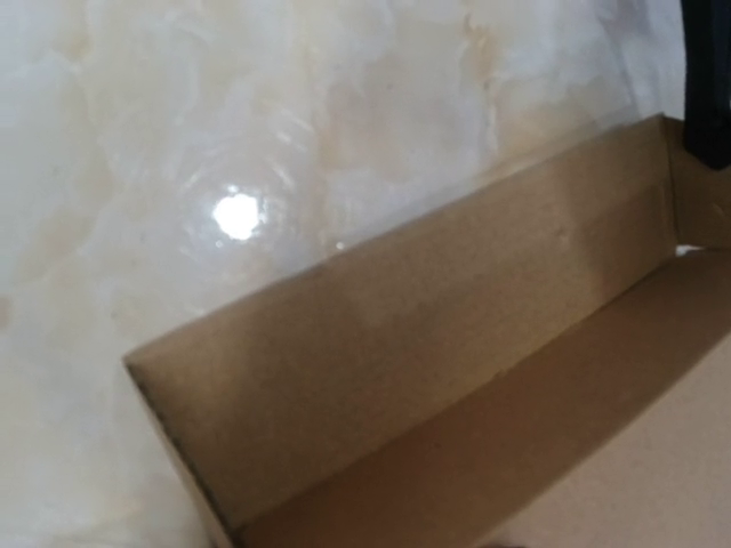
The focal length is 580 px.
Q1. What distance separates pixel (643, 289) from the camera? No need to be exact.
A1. 0.17 m

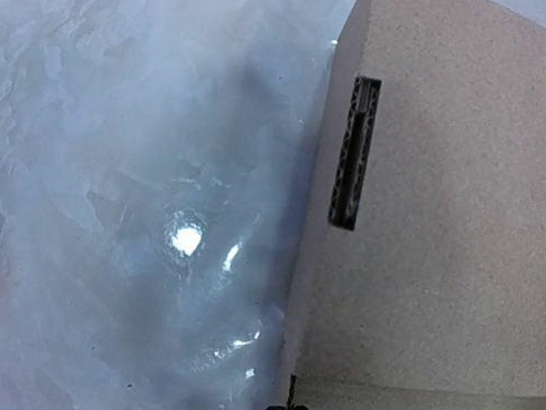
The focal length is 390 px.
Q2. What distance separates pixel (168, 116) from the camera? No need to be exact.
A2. 0.12 m

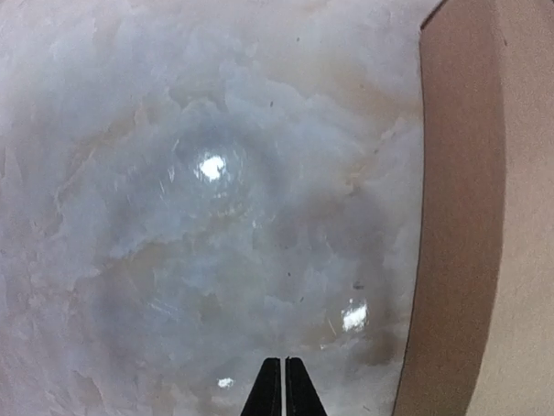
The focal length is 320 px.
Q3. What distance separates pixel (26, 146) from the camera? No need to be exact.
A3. 0.11 m

